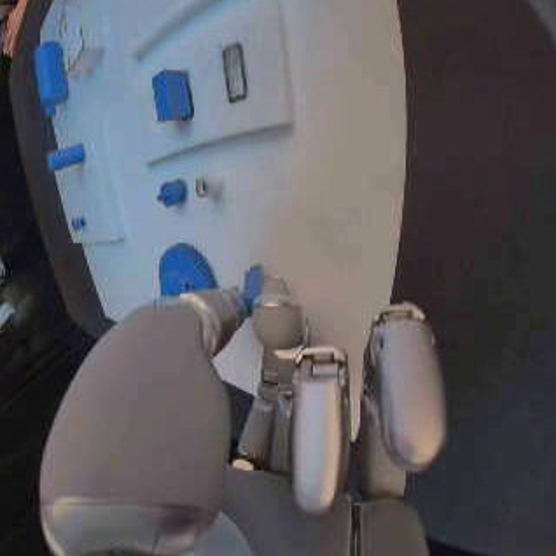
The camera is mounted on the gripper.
Say how far the surface at (287, 242) is from the surface at (343, 133).
They're about 0.055 meters apart.
What's the z-distance of the surface at (261, 119) from the camera?
About 0.112 meters from the camera.
I wonder if the surface at (128, 259) is further away from the camera than the surface at (343, 133).
Yes
